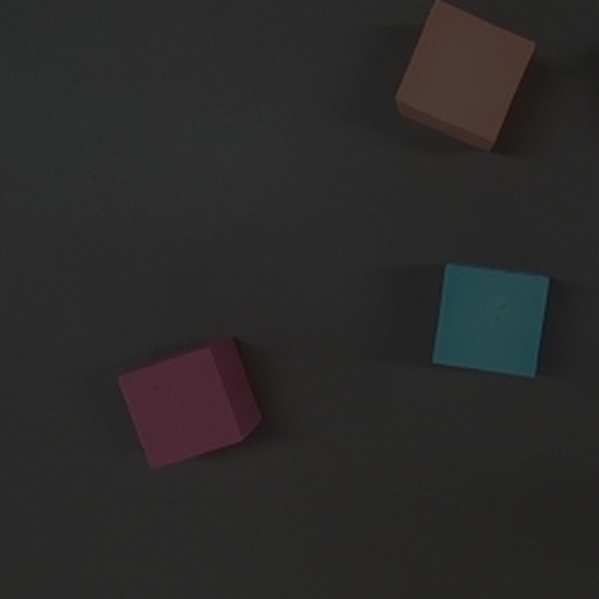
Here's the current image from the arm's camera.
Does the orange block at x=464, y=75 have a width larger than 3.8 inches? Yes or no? No.
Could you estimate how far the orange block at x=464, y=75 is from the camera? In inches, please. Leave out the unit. 21
